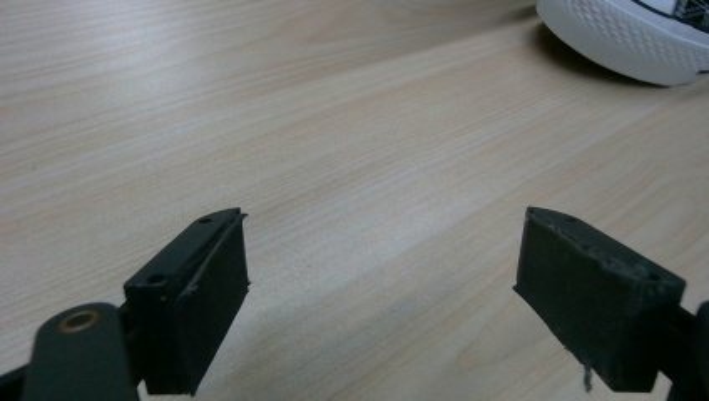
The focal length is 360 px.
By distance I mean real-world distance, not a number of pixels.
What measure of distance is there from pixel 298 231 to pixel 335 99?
7.8cm

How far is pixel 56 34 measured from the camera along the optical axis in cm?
18.4

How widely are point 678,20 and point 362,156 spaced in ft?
0.625

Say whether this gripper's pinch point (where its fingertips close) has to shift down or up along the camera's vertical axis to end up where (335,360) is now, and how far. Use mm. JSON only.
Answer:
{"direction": "down", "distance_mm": 45}

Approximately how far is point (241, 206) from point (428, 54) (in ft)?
0.480

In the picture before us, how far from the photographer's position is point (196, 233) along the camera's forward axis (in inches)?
3.11

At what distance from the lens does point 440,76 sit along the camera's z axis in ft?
0.681

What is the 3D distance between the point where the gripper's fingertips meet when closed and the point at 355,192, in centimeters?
4.5

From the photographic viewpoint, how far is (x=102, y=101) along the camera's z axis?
164mm

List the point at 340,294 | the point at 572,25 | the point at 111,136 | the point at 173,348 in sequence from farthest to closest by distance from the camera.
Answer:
the point at 572,25
the point at 111,136
the point at 340,294
the point at 173,348

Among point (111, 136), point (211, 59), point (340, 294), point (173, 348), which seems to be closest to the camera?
point (173, 348)

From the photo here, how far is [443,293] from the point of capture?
137 millimetres

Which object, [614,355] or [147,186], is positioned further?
[147,186]

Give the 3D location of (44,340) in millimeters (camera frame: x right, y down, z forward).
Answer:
(-48, 22, 56)

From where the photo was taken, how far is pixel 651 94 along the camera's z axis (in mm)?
223

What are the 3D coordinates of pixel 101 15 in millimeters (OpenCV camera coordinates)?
(-138, -101, 196)

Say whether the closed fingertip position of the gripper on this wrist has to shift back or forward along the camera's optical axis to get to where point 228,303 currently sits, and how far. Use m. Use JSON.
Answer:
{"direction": "back", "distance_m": 0.031}

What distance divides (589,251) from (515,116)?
0.475ft

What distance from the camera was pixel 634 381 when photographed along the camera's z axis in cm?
6.6

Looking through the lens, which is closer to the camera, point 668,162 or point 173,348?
point 173,348

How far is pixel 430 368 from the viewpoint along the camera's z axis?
122 millimetres

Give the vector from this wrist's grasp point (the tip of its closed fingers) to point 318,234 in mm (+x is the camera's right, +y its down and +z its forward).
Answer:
(-24, 6, 29)

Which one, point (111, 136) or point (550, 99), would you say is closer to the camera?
point (111, 136)

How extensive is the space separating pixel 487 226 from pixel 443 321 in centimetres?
4.8

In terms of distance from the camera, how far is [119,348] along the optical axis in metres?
0.054

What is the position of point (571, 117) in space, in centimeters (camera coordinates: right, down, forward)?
(12.1, -4.7, 20.2)
